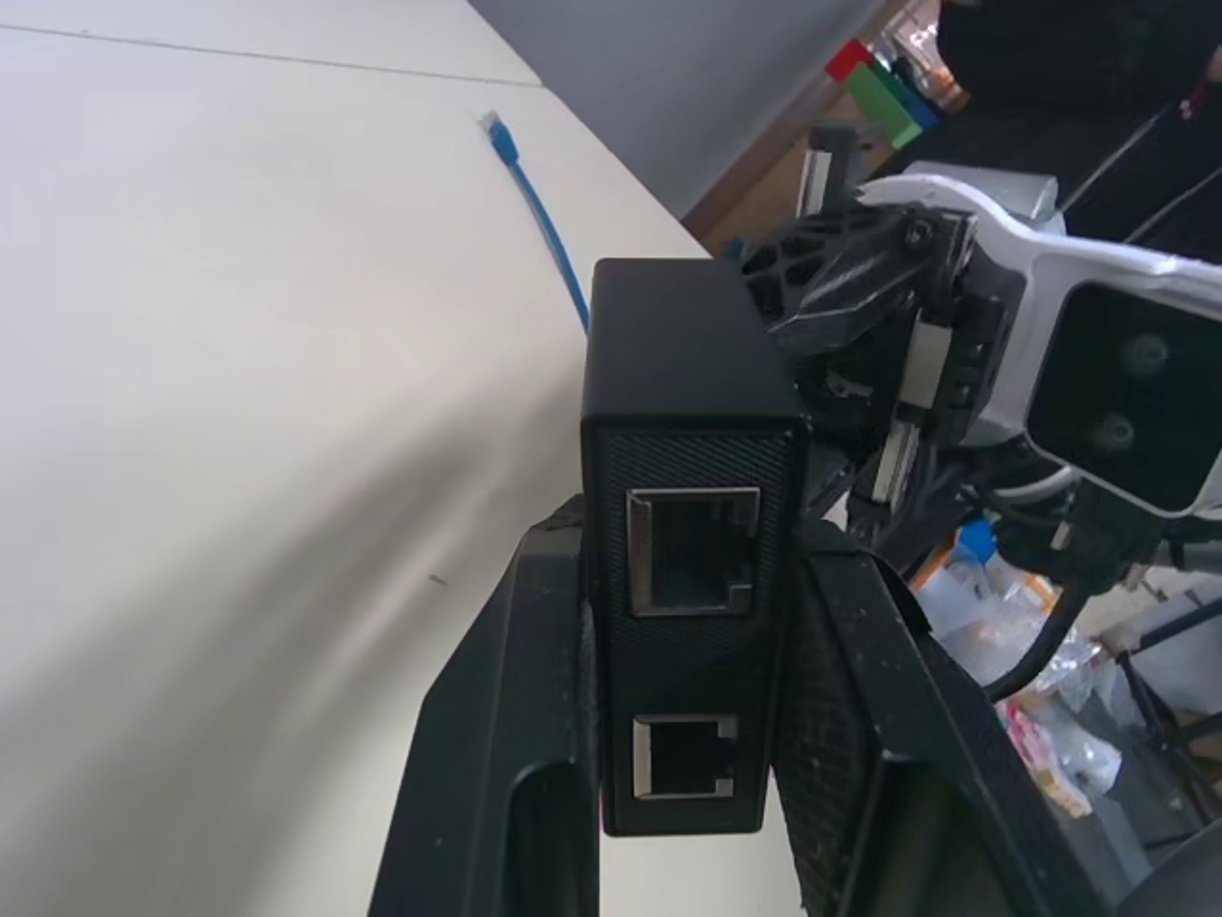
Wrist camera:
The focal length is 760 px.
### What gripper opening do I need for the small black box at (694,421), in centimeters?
About 2.0 cm.

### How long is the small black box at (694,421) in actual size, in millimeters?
About 72 mm.

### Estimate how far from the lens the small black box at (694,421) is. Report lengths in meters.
About 0.069 m.

